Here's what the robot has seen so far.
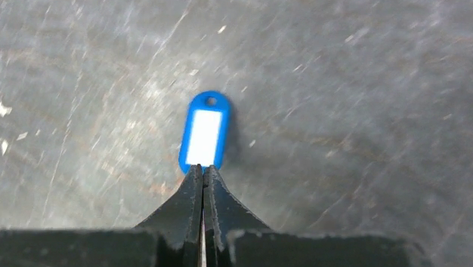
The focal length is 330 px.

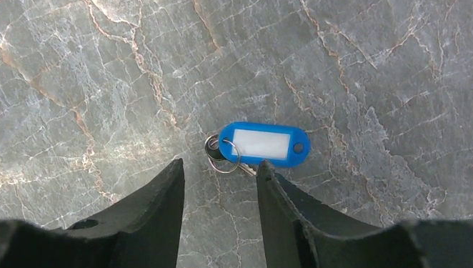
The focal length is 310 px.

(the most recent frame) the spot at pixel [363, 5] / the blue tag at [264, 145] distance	8.6 cm
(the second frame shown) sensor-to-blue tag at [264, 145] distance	16.0 cm
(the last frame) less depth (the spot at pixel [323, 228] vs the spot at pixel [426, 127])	the spot at pixel [323, 228]
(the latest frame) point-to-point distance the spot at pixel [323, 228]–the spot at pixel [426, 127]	12.9 cm
